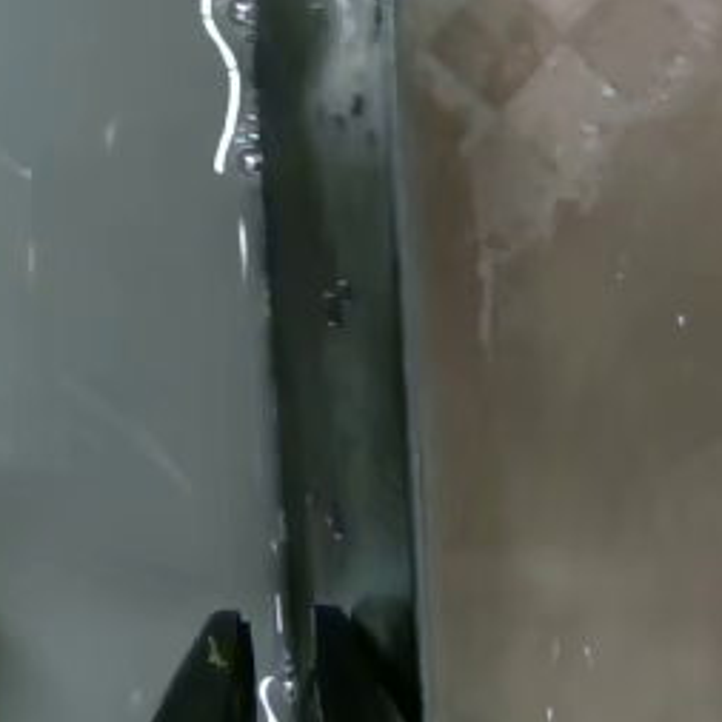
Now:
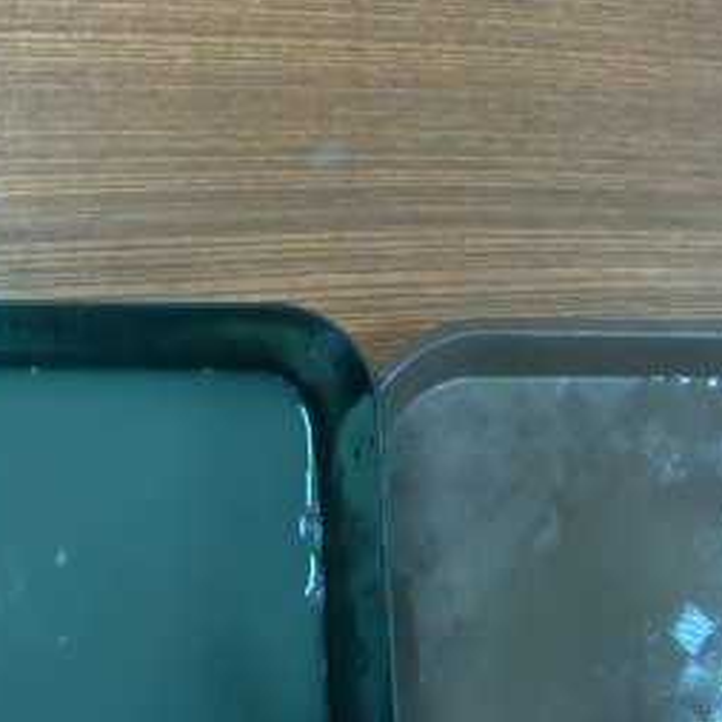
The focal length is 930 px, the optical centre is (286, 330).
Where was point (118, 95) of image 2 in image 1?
out of view
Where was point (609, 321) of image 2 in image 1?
out of view
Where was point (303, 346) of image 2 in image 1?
out of view
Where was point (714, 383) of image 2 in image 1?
out of view
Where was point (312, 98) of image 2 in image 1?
out of view
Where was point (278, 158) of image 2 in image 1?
out of view
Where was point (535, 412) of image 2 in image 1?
out of view
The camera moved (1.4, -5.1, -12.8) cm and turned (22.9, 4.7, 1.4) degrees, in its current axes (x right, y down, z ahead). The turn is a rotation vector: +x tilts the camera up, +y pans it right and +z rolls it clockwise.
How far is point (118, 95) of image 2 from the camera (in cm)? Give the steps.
Match in image 1: out of view, so can't triangulate
Depth by eye ≈ 27.8 cm
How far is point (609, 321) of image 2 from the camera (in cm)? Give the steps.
Match in image 1: out of view, so can't triangulate
Depth by eye ≈ 28.1 cm
